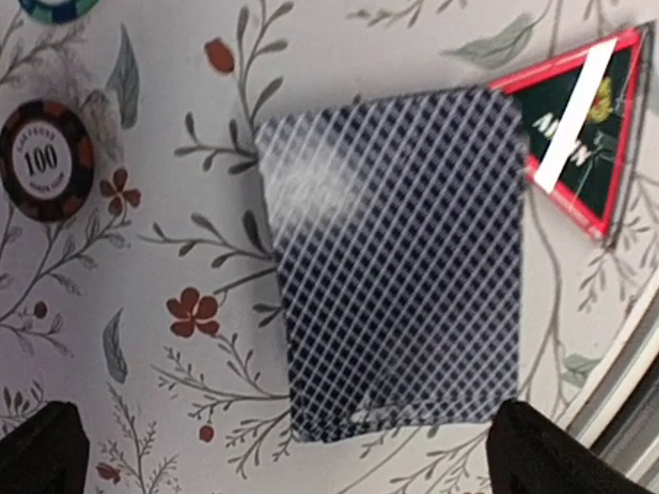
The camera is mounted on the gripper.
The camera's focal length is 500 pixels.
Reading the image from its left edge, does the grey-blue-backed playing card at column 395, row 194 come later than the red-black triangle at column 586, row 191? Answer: no
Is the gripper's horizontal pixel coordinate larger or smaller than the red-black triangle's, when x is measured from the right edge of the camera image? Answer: larger
